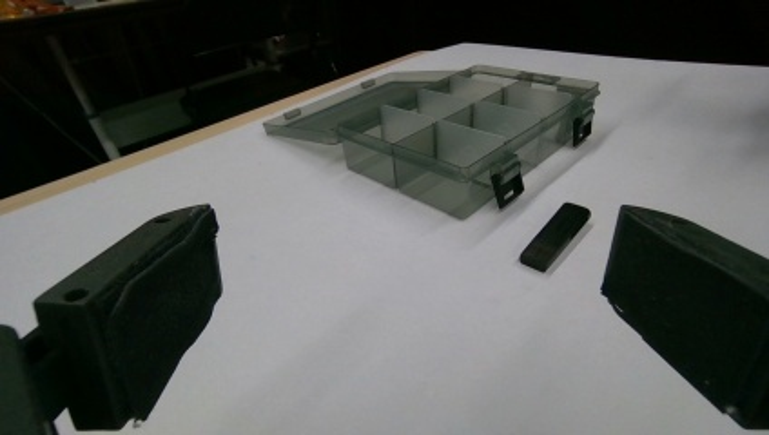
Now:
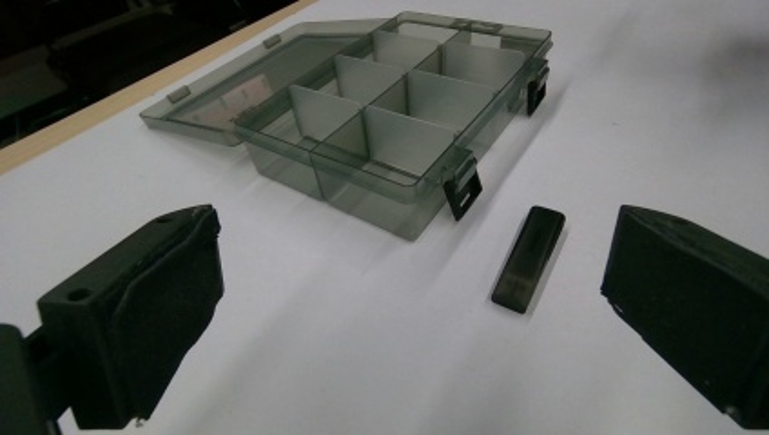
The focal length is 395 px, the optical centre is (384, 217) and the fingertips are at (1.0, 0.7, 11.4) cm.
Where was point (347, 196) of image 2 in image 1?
[417, 186]
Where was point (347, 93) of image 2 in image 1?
[424, 113]
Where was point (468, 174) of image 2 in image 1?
[513, 172]
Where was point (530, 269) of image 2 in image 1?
[554, 241]
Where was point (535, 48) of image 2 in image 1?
[583, 92]
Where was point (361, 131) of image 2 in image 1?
[432, 139]
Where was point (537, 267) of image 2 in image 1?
[561, 240]
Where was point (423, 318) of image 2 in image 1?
[463, 268]
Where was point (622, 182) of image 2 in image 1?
[649, 197]
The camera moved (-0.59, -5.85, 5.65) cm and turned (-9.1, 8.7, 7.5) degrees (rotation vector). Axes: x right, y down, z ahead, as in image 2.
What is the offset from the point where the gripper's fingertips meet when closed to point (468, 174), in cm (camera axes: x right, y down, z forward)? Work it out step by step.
In image 1: (513, 172)
Lens distortion: small
With the camera's turn undone = (513, 172) rotated by (9.1, -8.7, -7.5) degrees = (442, 97)
Disparity in y = 97 - 174 = -77 px
Pixels from centre = 97 - 217 = -120 px
Depth = (focal length * move down - pixels from centre * move ahead) / disparity = (395 * (-5.85) - (-120) * 5.65) / (-77) = (-2310.75 - (-678)) / (-77) = -1632.75 / (-77) = 21.2 cm
Right of the camera = (x - centre x) * depth / focal length = (468 - 384) * 21.2 / 395 = 4.5 cm
Down from the camera = (y - centre y) * depth / focal length = (174 - 217) * 21.2 / 395 = -2.3 cm
From the fingertips = (right, down, depth) - fingertips = (4.5, -2.3, 21.2) - (1.0, 0.7, 11.4) = (3.5, -3.0, 9.8) cm
If I closed now, would that point be between the fingertips? no
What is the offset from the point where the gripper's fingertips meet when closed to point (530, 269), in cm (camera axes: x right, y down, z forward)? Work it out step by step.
In image 1: (554, 241)
Lens distortion: small
With the camera's turn undone = (554, 241) rotated by (9.1, -8.7, -7.5) degrees = (485, 161)
Disparity in y = 161 - 269 = -108 px
Pixels from centre = 161 - 217 = -56 px
Depth = (focal length * move down - pixels from centre * move ahead) / disparity = (395 * (-5.85) - (-56) * 5.65) / (-108) = (-2310.75 - (-316.4)) / (-108) = -1994.35 / (-108) = 18.5 cm
Right of the camera = (x - centre x) * depth / focal length = (530 - 384) * 18.5 / 395 = 6.8 cm
Down from the camera = (y - centre y) * depth / focal length = (269 - 217) * 18.5 / 395 = 2.4 cm
From the fingertips = (right, down, depth) - fingertips = (6.8, 2.4, 18.5) - (1.0, 0.7, 11.4) = (5.8, 1.7, 7.1) cm
If I closed now, would that point be between the fingertips? no
